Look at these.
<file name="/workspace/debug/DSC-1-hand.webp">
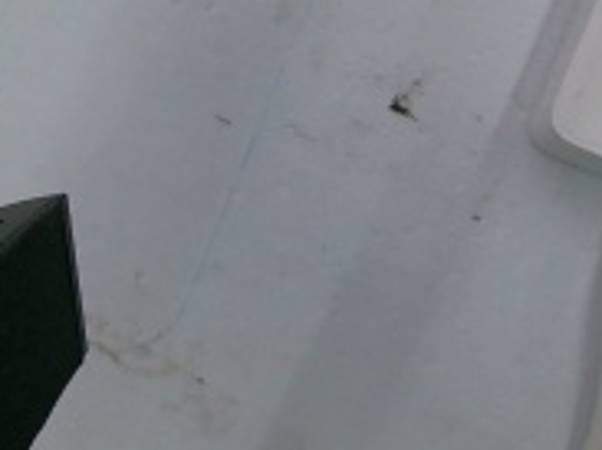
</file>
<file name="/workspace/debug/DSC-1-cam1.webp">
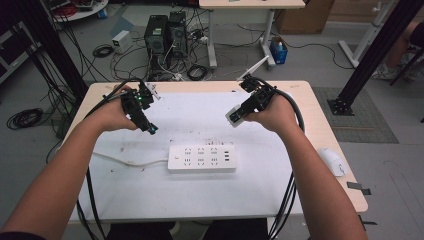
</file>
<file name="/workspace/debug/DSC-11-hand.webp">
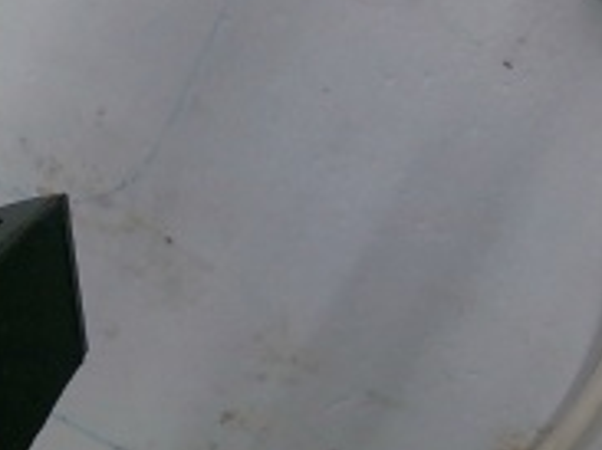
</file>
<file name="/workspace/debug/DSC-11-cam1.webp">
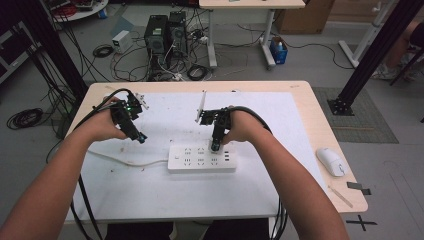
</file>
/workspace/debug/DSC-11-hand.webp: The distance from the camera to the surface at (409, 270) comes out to 19.5 cm.
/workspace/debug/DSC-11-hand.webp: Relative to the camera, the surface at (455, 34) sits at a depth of 19.0 cm.
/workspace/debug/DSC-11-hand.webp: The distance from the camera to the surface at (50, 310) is 9.7 cm.
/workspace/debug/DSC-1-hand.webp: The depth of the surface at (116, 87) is 24.0 cm.
